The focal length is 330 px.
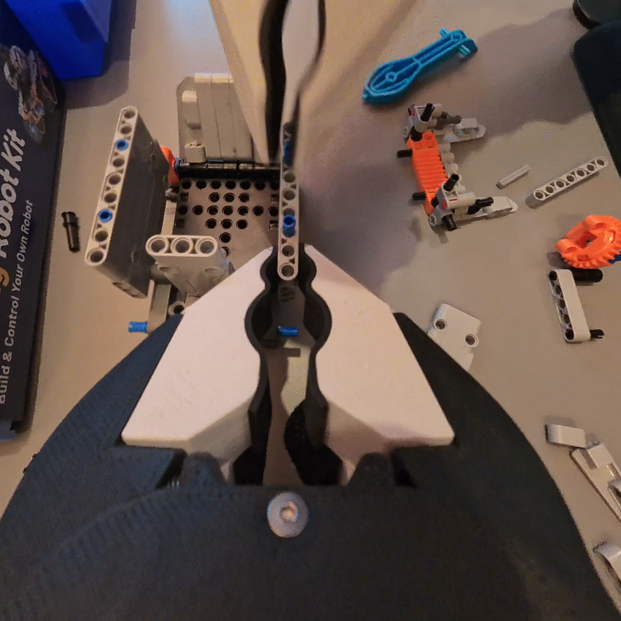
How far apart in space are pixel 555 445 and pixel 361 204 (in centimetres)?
15.7

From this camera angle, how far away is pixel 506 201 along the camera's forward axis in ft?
0.65

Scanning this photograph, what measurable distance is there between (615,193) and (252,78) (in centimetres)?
23.6

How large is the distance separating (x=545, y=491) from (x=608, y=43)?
307 millimetres

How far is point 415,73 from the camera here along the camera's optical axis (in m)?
0.21

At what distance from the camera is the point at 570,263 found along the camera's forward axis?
0.624 feet

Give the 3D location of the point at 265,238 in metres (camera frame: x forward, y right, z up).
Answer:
(0.167, -0.024, 0.038)

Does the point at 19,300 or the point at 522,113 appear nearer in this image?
the point at 19,300

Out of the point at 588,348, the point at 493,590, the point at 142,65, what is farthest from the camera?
the point at 142,65

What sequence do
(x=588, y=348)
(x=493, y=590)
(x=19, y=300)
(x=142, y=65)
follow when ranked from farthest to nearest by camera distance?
(x=142, y=65) → (x=588, y=348) → (x=19, y=300) → (x=493, y=590)

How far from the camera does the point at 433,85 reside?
0.23 meters

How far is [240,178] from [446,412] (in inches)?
6.01

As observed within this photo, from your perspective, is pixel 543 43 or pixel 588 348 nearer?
pixel 588 348

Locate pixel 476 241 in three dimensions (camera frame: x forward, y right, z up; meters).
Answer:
(0.198, 0.095, 0.041)

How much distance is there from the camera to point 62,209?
0.624ft

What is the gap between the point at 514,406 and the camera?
17.6 cm

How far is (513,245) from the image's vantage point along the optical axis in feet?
0.65

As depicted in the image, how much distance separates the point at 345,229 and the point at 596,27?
0.23 m

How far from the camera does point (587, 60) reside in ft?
0.75

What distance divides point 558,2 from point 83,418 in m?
0.40

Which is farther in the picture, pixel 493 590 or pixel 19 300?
pixel 19 300

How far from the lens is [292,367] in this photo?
0.575 ft

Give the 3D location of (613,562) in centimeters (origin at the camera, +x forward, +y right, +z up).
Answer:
(15.5, 12.4, -10.3)
